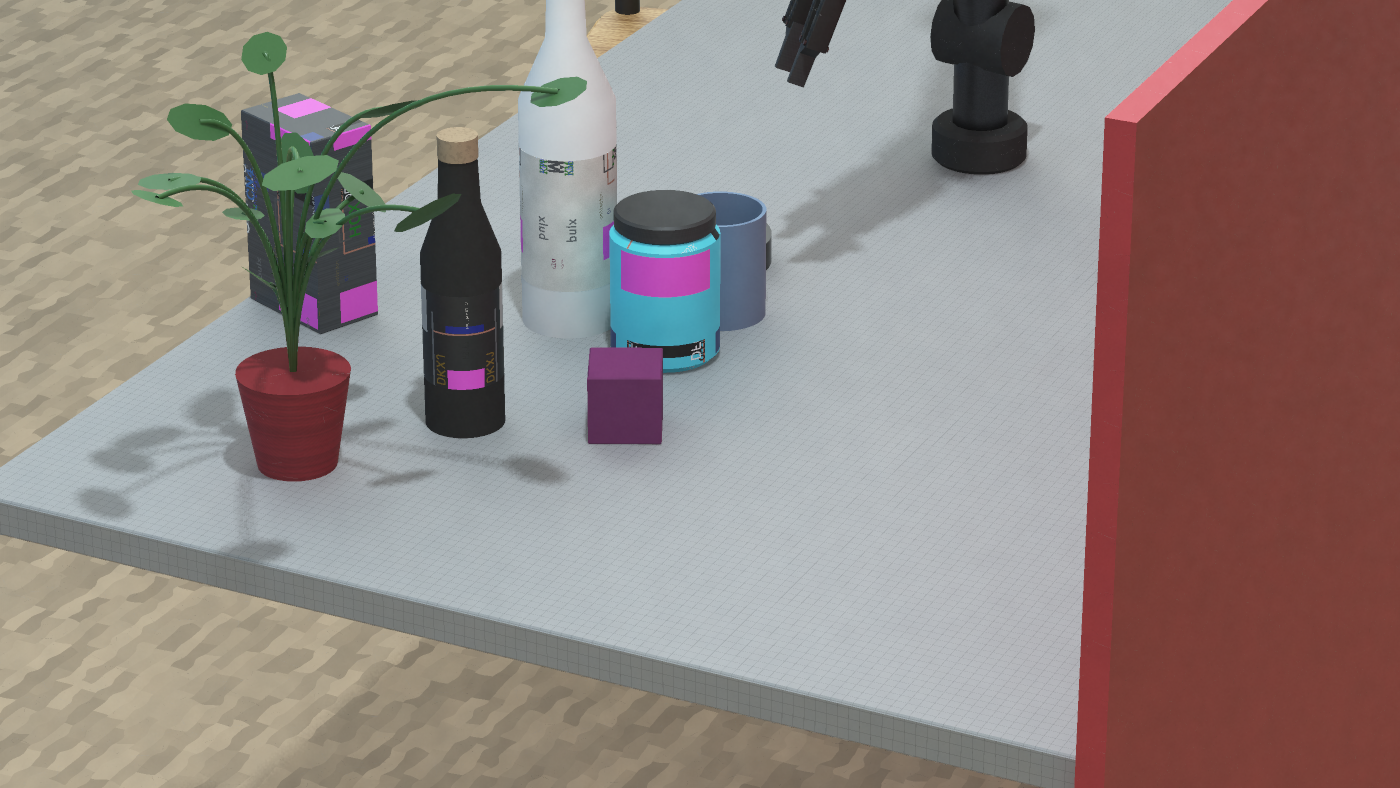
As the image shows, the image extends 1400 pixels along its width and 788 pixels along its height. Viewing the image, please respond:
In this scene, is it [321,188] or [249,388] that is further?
[321,188]

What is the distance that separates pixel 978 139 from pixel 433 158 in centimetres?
197.7

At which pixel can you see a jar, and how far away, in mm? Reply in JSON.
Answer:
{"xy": [666, 277], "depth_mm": 3049}

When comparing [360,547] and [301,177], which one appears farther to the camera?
[360,547]

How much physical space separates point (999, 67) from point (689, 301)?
484 millimetres

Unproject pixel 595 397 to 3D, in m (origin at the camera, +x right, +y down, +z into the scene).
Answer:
(-0.077, 0.003, 2.959)

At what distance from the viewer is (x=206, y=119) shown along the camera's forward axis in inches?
110.44

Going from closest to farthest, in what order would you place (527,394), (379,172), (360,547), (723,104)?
(360,547), (527,394), (723,104), (379,172)

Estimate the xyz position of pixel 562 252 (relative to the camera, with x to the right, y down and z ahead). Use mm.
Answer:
(-107, -110, 3116)

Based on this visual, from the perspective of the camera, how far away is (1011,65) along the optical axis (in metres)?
3.423

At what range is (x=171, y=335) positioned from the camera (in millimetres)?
4810

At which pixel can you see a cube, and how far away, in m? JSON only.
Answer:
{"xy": [625, 395], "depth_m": 2.958}

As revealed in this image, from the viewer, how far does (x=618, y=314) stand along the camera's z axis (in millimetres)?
3083

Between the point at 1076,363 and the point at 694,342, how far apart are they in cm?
29.7

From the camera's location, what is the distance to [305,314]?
10.373 feet

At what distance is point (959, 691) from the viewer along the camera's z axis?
2640mm

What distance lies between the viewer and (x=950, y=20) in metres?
3.420

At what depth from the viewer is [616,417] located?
2966mm

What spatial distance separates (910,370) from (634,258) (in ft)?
0.764
